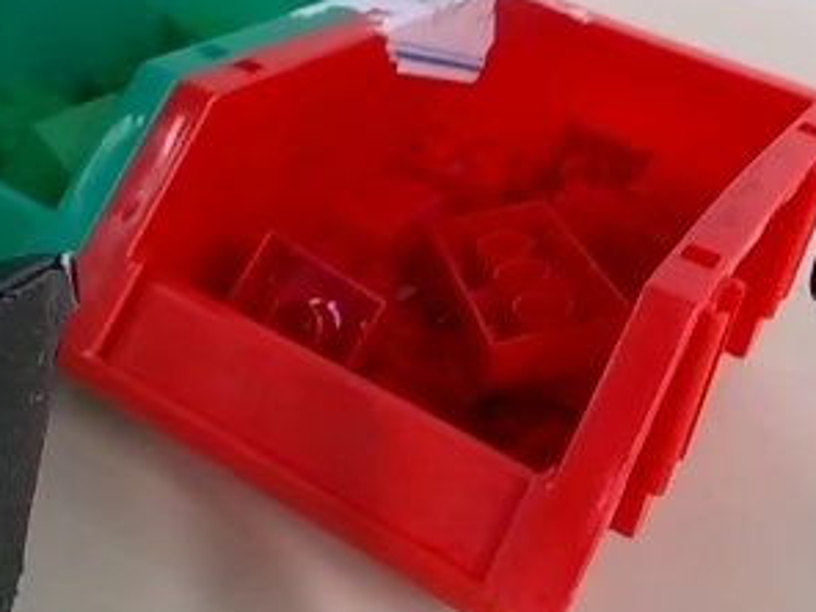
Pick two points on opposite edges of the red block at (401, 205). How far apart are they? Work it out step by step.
Actual size ~ 12.3 cm
Endpoints: (192, 80), (708, 389)
Apparent size = sqrt((708 - 192)**2 + (389 - 80)**2) = 601 px
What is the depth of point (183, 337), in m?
0.222
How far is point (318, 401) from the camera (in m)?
0.210
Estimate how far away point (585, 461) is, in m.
0.185
